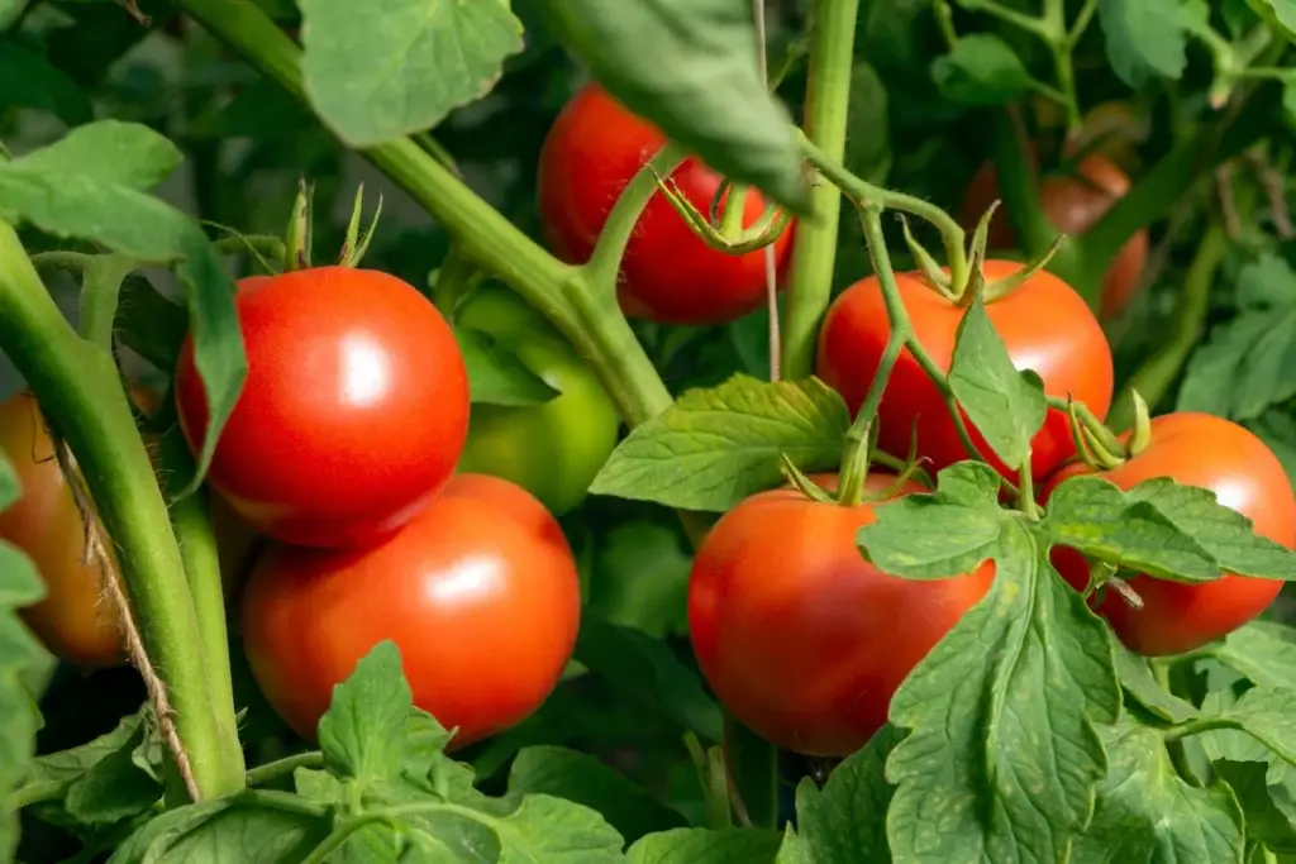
**Question:** Estimate the distance from the camera to the serrated green leaf seen at (x=727, y=444). [centimeters]
**Answer:** It's roughly 43.0 cm from the lens.

**Question:** From where this photo was taken, how far away is the unripe green tomato seen at (x=543, y=428)? [centimeters]
**Answer:** Roughly 46.8 cm.

**Question:** Give the depth of the ripe red tomato seen at (x=427, y=604) relative to the camera. [centimeters]
**Answer:** The depth is 42.1 cm.

**Question:** Estimate the camera's range to the point at (x=233, y=552). [centimeters]
**Answer:** Roughly 44.3 cm.

**Question:** What's the distance between the ripe red tomato seen at (x=427, y=604) and the serrated green leaf seen at (x=727, y=444)? [centimeters]
**Answer:** About 7.4 cm, straight-line.

**Question:** Please report the distance between the lens and the point at (x=935, y=156). [centimeters]
**Answer:** It's roughly 60.3 cm from the lens.

